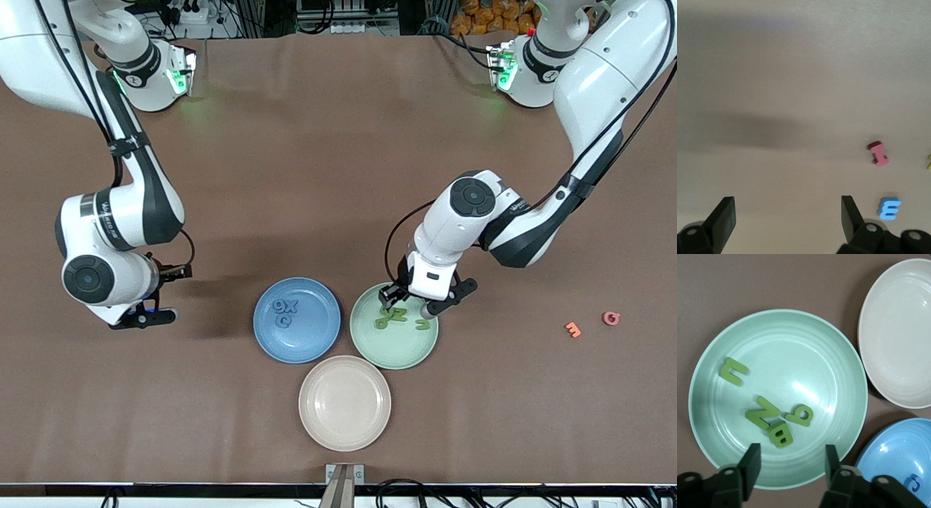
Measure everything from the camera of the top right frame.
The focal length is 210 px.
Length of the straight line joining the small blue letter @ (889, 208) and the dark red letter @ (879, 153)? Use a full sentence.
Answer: The dark red letter @ (879, 153) lies at a distance from the small blue letter @ (889, 208) of about 10 centimetres.
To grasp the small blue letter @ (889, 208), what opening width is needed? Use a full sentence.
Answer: A gripper closing on the small blue letter @ (889, 208) needs an opening of about 3 centimetres.
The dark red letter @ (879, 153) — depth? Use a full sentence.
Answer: The z-distance from the camera to the dark red letter @ (879, 153) is 26 centimetres.
